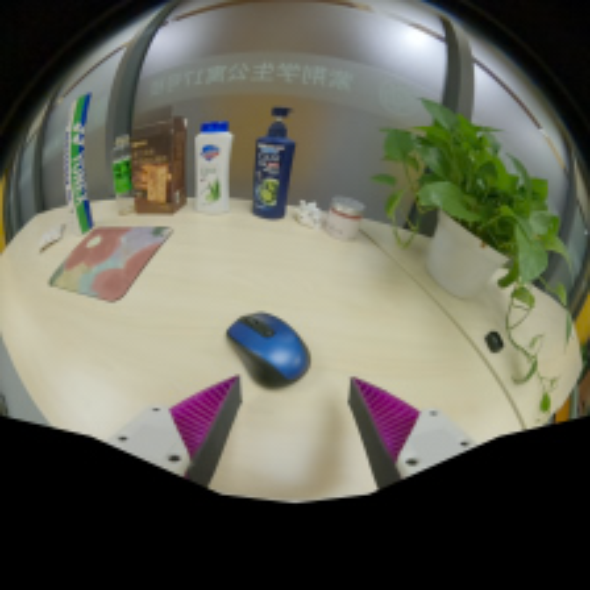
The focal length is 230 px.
Could you tell me the width of the small dark blue mouse?
Answer: It measures about 52 millimeters.
Distance of the small dark blue mouse from the lens?
Answer: Its depth is about 203 millimeters.
